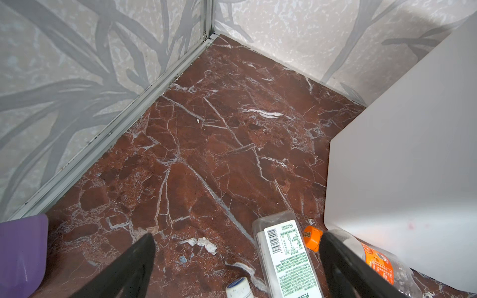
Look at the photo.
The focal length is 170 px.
Which vertical image direction should the gripper follow to keep its distance from the white label?
=> up
Please determine whether the round orange bottle cap seen at (312, 234) exceeds 11 centimetres in straight-line distance from the gripper's fingertips.
=> yes
As pictured, is the white label to the left or the right of the gripper fingers?
=> right
